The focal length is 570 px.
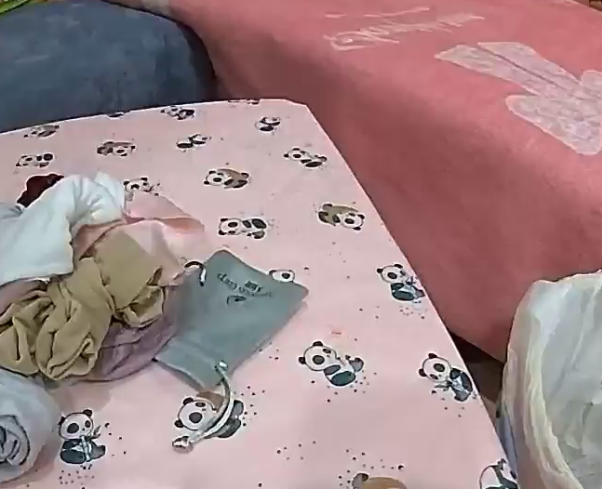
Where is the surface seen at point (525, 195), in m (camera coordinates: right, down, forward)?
(0.202, -0.049, 0.486)

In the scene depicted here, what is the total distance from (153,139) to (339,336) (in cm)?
27.5

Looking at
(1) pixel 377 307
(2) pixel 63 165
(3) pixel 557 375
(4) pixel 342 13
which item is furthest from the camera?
(4) pixel 342 13

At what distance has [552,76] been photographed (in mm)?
602

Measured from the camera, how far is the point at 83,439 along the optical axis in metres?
0.270

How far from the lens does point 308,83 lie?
65.2cm

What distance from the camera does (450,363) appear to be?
33.0 cm

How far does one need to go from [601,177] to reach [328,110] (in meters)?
0.311

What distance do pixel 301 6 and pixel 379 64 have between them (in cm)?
20.1

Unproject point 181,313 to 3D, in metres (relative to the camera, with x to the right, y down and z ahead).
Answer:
(-0.071, 0.041, 0.334)

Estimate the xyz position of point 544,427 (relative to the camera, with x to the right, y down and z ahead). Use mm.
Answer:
(136, 90, 279)

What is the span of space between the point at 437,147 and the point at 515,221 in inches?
4.04

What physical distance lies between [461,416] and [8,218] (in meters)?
0.302

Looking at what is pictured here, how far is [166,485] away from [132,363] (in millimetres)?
74

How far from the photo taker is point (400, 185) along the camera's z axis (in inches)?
23.66

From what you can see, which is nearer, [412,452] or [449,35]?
[412,452]

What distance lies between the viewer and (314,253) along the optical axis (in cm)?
39.6

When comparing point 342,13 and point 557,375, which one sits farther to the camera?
point 342,13

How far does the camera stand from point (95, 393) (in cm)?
29.3

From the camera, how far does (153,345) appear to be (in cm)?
30.7

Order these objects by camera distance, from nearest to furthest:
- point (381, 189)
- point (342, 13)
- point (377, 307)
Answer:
point (377, 307) → point (381, 189) → point (342, 13)

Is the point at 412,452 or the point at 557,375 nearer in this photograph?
the point at 412,452

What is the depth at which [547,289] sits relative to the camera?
357 millimetres
